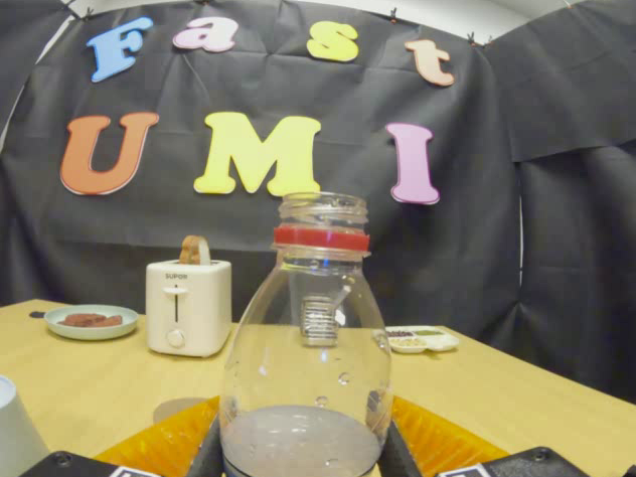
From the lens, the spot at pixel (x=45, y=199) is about 72.1 centimetres away.
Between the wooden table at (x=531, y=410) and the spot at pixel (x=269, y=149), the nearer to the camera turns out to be the wooden table at (x=531, y=410).
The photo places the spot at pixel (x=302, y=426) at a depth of 8.2 centimetres.
